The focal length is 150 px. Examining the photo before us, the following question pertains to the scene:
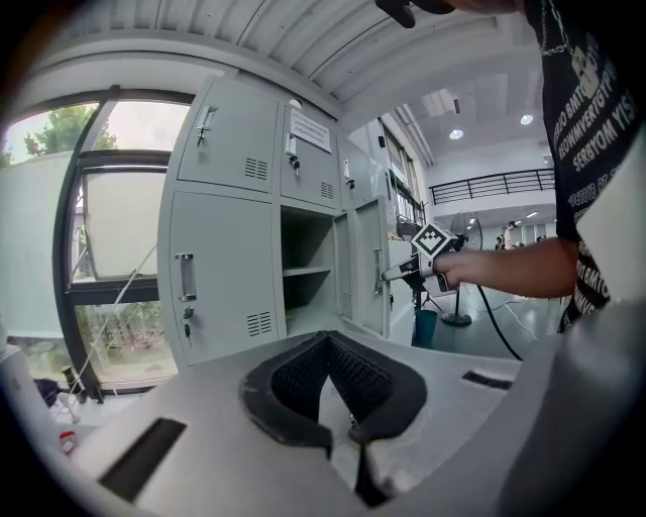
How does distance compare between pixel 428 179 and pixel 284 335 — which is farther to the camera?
pixel 428 179

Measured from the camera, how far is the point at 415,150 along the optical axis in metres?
4.614

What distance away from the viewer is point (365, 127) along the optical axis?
6.175 ft

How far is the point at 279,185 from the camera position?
1.473 feet

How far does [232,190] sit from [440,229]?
1.704 ft

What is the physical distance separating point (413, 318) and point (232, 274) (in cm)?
135.7

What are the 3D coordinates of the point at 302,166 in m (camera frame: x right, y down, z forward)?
(-0.084, -0.337, 0.512)

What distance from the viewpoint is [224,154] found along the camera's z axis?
0.330 m

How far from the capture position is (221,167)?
1.077 feet

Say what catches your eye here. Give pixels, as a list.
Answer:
- window [120,216]

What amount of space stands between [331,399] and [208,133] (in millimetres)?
900

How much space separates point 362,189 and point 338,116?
4.151ft

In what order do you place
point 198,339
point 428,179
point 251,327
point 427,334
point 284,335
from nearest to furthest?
1. point 198,339
2. point 251,327
3. point 284,335
4. point 427,334
5. point 428,179

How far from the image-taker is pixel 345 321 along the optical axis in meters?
0.601

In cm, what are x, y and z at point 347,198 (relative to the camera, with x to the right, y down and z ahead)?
(10.6, -27.5, 68.0)

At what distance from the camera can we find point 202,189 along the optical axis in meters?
0.300

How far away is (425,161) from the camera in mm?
5297

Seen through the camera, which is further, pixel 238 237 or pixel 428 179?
pixel 428 179
